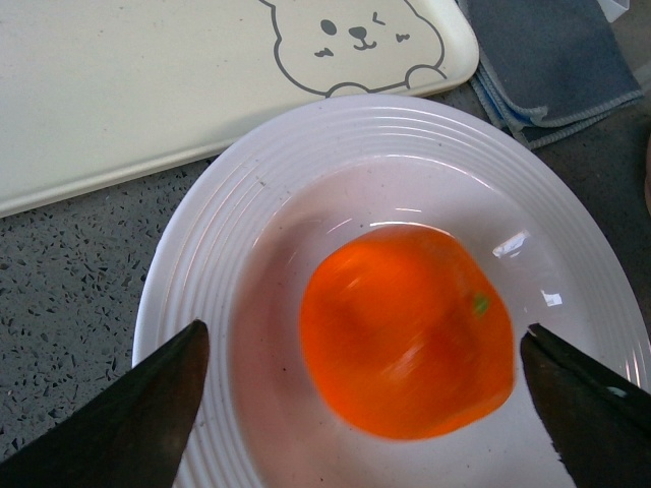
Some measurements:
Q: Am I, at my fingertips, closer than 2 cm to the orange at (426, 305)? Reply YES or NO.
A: NO
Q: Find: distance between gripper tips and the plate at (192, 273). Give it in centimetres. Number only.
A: 6
